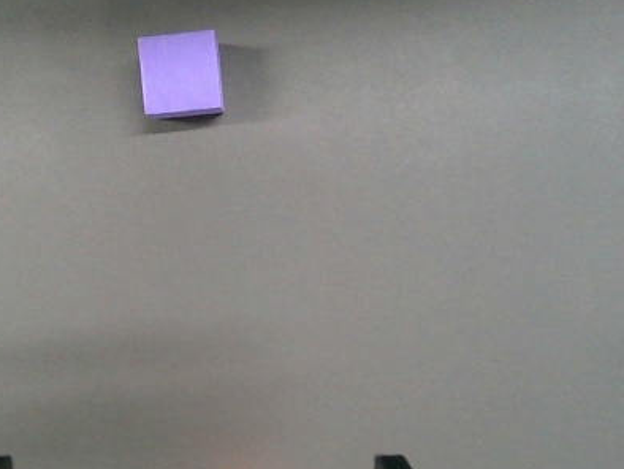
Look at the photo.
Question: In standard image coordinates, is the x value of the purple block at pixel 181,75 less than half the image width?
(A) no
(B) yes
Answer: (B)

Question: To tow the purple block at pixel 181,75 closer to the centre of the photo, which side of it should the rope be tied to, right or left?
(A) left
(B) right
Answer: (B)

